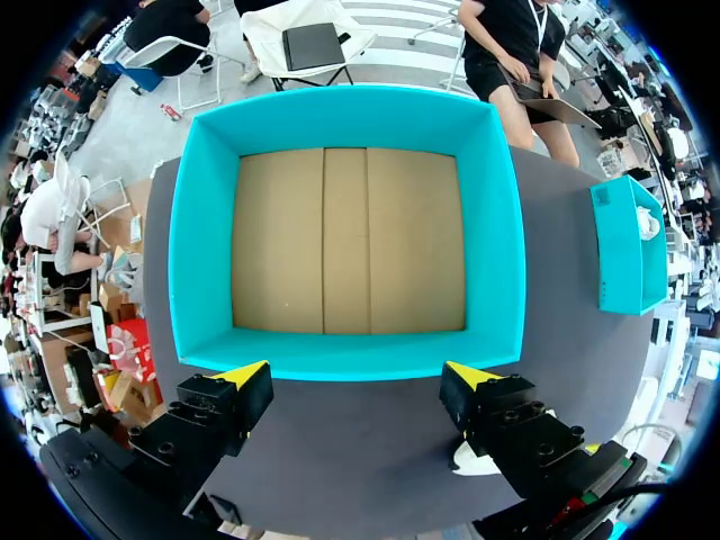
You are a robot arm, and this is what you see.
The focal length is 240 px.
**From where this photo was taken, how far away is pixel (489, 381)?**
The camera is separated from pixel (489, 381) by 7.3 cm.

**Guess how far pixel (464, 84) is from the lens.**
The depth at pixel (464, 84) is 111.0 cm.

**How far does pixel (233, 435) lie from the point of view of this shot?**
In this image, the depth of pixel (233, 435) is roughly 6.2 cm.

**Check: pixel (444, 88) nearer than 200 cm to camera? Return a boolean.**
true

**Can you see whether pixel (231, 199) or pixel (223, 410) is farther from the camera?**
For pixel (231, 199) versus pixel (223, 410), the deeper object is pixel (231, 199).

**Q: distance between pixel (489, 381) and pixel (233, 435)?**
As the crow flies, pixel (489, 381) to pixel (233, 435) is 9.6 cm.

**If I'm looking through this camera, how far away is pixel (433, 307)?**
In camera coordinates, pixel (433, 307) has a depth of 33.2 cm.

